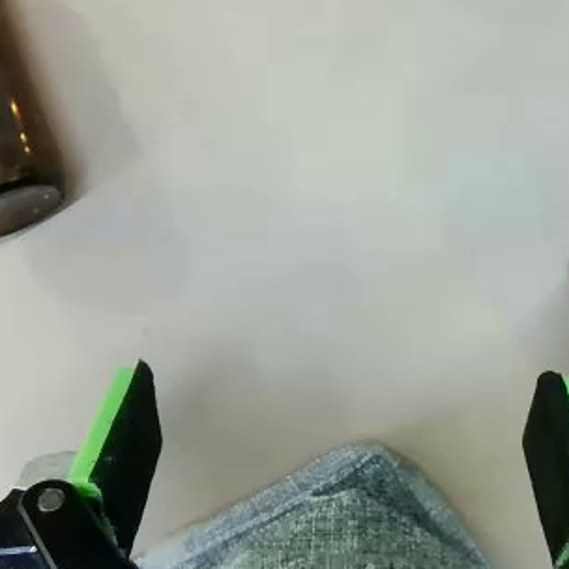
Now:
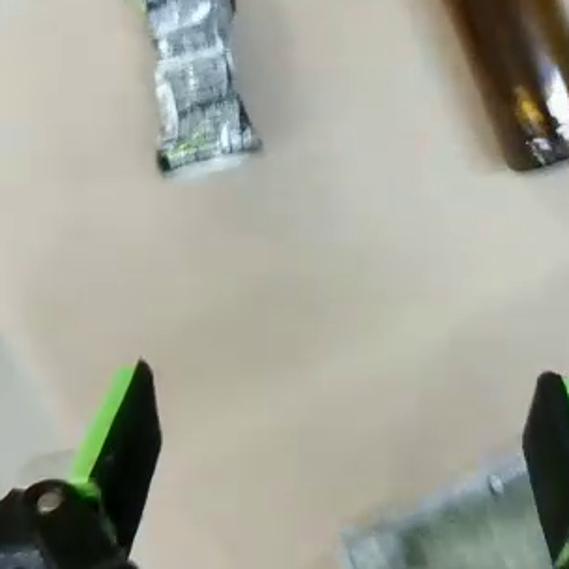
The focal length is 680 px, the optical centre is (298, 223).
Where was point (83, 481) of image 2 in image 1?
on the gripper
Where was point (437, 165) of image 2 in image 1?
out of view
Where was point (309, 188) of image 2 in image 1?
out of view
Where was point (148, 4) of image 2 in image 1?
out of view
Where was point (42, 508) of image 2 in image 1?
on the gripper
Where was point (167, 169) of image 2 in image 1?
out of view
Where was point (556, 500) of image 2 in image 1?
on the gripper
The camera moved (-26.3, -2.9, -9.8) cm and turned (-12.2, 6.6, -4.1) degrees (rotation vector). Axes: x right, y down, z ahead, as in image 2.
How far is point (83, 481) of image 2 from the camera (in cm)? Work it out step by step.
In image 1: it moves with the camera, so can't triangulate
Estimated depth ≈ 10.7 cm
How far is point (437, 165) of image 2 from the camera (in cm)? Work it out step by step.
In image 1: out of view, so can't triangulate
Estimated depth ≈ 34.7 cm
